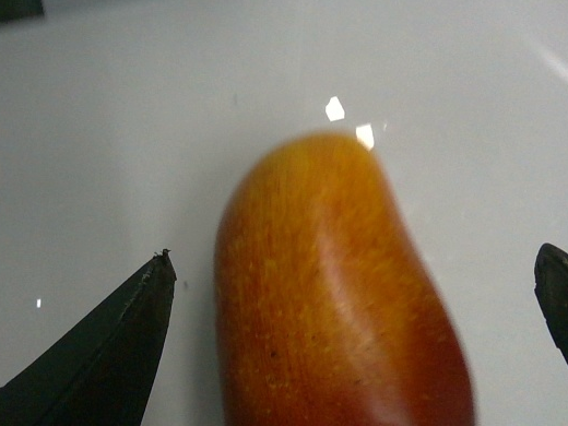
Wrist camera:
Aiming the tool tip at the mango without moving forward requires 0.3cm left and 0.5cm down.
